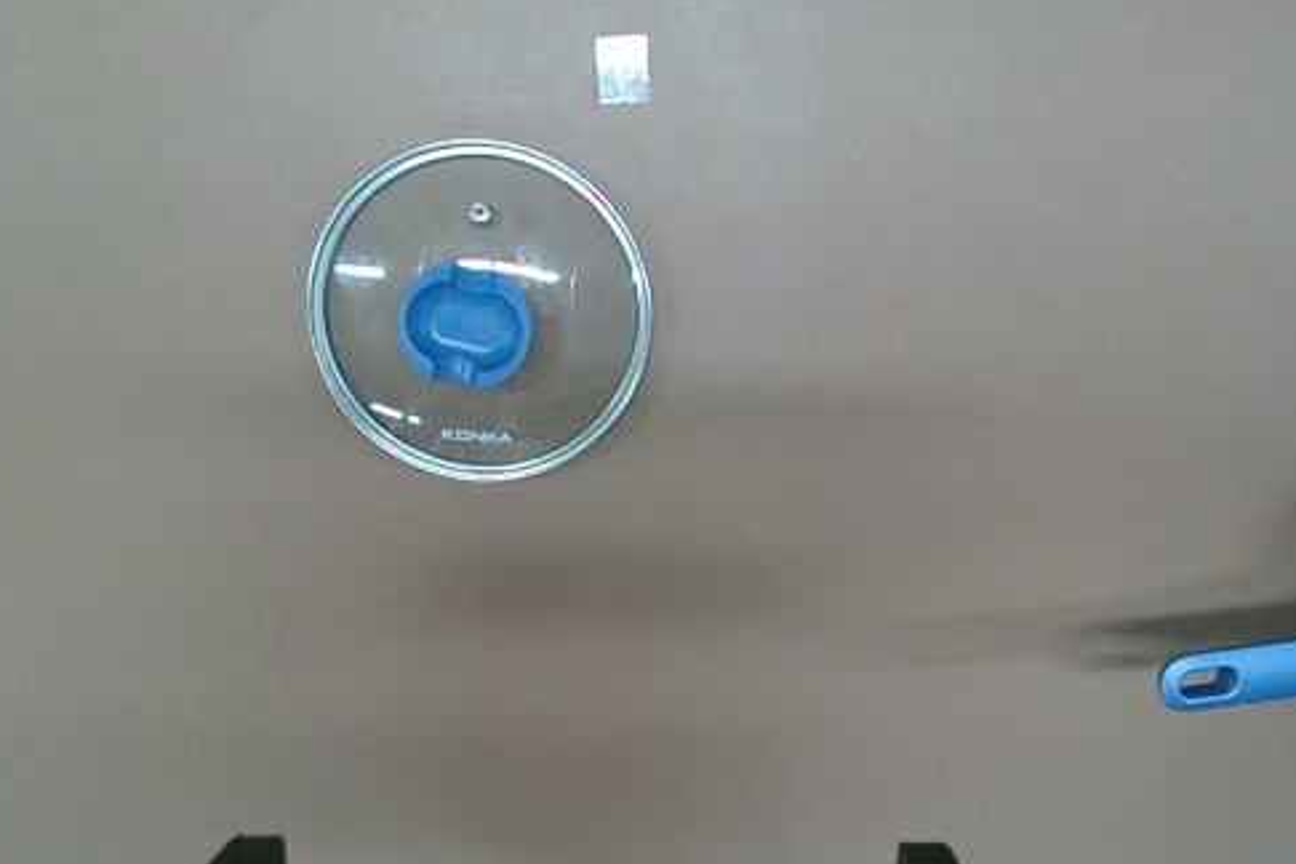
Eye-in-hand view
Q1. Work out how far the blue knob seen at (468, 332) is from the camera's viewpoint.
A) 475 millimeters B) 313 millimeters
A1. A) 475 millimeters

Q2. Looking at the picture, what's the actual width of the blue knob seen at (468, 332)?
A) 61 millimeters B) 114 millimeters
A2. A) 61 millimeters

